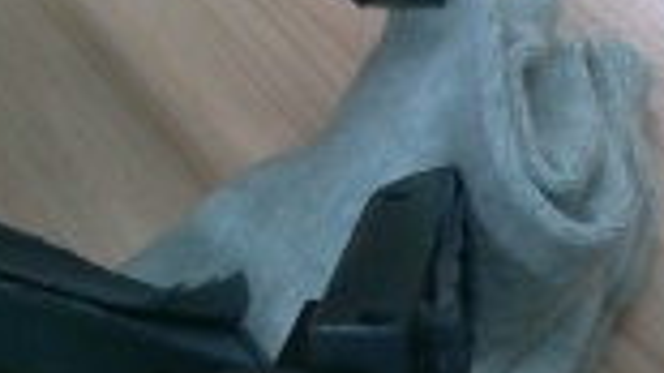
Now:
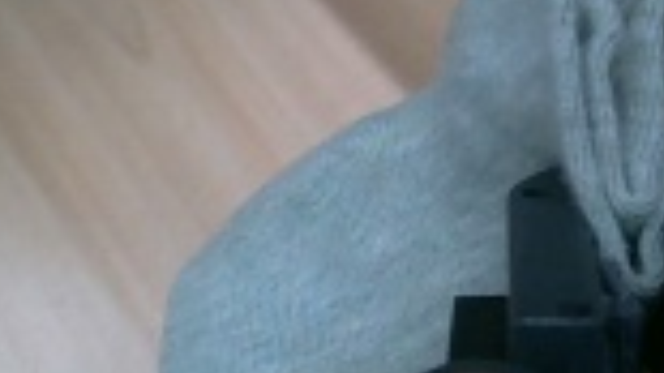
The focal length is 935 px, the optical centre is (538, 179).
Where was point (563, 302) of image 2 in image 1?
on the gripper
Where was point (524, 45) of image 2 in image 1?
moved
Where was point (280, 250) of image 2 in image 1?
moved
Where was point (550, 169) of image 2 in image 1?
moved
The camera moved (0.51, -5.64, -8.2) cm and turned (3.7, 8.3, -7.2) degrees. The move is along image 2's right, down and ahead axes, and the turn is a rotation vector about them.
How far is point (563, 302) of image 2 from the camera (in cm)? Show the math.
Same point in image 1: it moves with the camera, so can't triangulate
Depth ≈ 7.3 cm
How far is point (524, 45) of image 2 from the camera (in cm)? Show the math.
Same point in image 1: it moved, so can't triangulate
Depth ≈ 9.5 cm
